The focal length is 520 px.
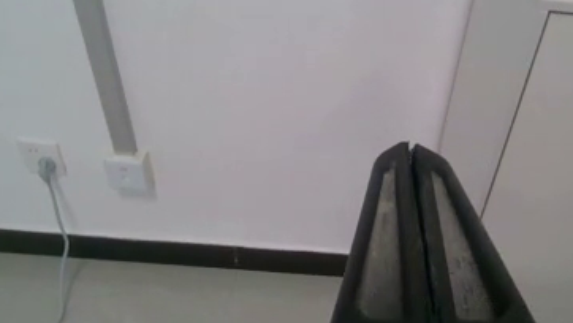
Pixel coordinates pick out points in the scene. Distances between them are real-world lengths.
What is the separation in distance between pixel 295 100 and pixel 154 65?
0.25 metres

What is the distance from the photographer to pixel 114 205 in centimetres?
116.1

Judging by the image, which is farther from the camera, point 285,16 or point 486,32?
point 285,16

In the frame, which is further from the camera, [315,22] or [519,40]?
[315,22]

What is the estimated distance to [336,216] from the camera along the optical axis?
3.672ft

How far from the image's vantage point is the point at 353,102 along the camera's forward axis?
0.95 metres

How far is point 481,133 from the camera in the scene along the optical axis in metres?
0.70

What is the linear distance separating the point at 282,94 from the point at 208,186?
27.5 centimetres

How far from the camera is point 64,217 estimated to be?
1.20m

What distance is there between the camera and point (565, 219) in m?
0.68

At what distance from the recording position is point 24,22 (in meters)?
0.93

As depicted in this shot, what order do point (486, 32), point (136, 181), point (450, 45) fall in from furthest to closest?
point (136, 181), point (450, 45), point (486, 32)

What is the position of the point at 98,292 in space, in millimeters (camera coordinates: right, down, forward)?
(-407, 290, 1201)

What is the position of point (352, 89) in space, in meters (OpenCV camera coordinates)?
(0.120, -0.129, 0.932)

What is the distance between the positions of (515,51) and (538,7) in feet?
0.27

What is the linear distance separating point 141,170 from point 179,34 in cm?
28.9

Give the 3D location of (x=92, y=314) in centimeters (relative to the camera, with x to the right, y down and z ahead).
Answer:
(-40.8, 32.9, 116.3)

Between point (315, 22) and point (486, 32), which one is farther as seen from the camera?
point (315, 22)

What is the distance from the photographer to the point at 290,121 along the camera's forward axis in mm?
986

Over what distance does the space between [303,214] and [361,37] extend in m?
0.42

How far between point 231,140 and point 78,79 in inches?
11.13

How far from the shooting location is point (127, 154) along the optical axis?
3.459ft

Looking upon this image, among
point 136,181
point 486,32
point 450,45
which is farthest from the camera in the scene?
point 136,181
